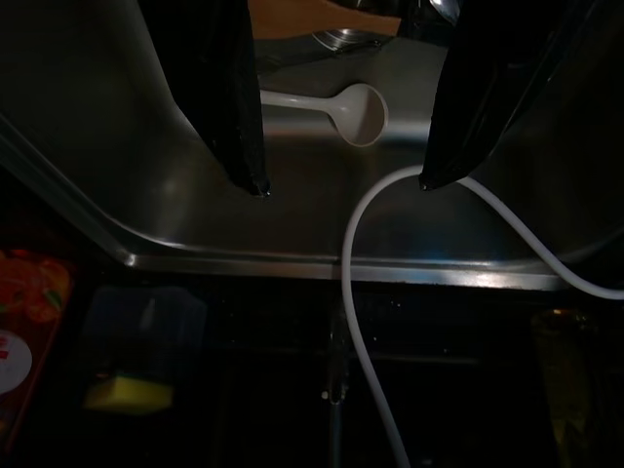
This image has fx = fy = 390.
Checking: how far is the spot at (288, 144) from my camera right now?
0.512 metres from the camera.
Checking: how far is the spot at (368, 245) from my camera right now?
0.460 metres from the camera.
Checking: how far is the spot at (38, 152) from my camera right now?
0.308 metres from the camera.
